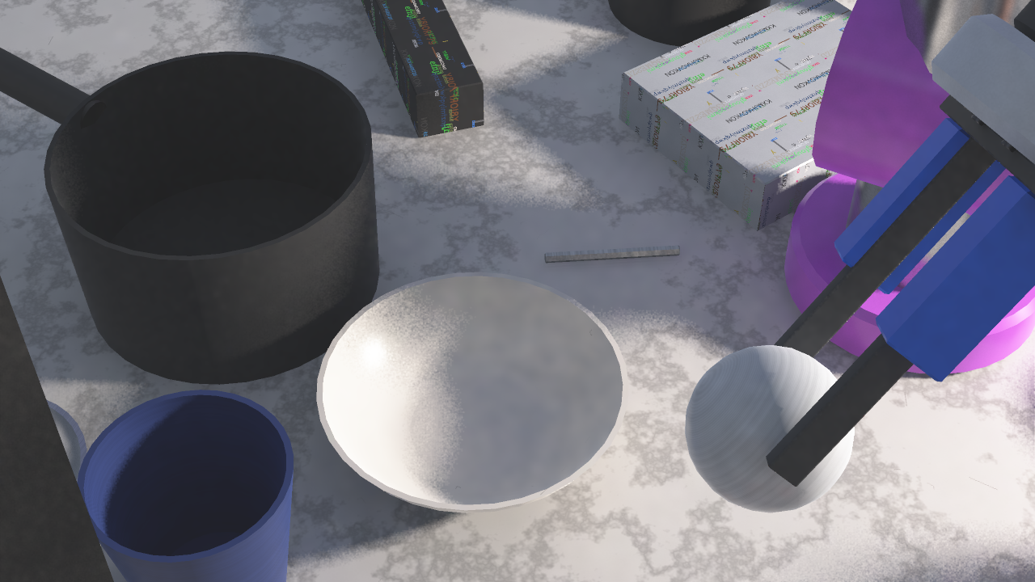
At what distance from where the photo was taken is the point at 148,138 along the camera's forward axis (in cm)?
80.8

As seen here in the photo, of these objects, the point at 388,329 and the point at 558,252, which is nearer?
the point at 388,329

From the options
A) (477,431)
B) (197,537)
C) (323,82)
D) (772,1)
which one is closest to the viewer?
(197,537)

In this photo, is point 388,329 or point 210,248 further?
point 210,248

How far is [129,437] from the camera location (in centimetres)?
61.7

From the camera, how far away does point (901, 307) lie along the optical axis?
0.405 meters

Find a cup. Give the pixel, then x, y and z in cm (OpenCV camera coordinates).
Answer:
(192, 490), at (-15.2, 9.3, 65.4)

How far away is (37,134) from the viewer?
890 millimetres

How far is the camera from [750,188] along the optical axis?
2.671 feet

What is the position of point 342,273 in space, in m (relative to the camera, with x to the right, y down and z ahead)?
(-0.092, -0.009, 0.735)

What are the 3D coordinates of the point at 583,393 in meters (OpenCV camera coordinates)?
(0.034, 0.053, 0.719)

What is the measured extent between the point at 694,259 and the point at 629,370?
0.096 m

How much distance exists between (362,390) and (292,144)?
18.5 centimetres

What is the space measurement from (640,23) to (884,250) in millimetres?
522

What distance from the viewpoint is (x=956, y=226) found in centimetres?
70.8

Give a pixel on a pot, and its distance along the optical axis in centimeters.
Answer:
(212, 193), 84.5 centimeters

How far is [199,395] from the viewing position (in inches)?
24.47

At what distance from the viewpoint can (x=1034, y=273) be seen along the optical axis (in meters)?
0.391

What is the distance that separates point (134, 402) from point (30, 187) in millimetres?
195
